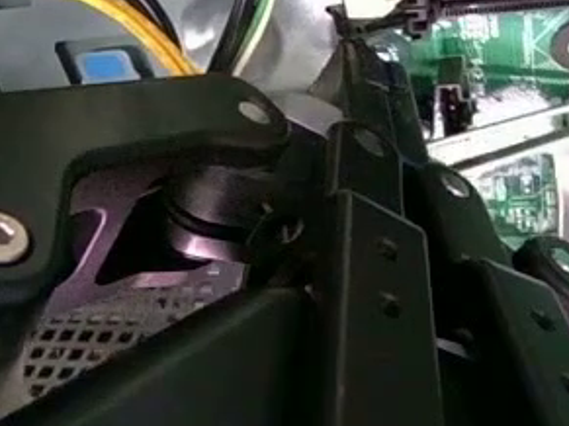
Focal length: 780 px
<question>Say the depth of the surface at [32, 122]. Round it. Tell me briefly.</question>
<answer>9 centimetres from the camera.</answer>
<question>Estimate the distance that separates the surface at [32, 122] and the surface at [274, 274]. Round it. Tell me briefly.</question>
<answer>4 centimetres or so.</answer>
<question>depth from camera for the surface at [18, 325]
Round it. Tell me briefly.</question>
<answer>Roughly 7 centimetres.</answer>
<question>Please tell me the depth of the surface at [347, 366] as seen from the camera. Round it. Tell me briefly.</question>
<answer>7 centimetres.</answer>
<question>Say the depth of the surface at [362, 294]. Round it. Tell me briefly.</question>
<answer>Depth: 8 centimetres.</answer>
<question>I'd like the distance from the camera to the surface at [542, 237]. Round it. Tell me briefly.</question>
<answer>Approximately 13 centimetres.</answer>
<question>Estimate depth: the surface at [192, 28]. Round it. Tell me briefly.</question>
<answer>Roughly 19 centimetres.</answer>
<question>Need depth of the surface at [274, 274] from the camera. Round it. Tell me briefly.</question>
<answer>It's 11 centimetres away.</answer>
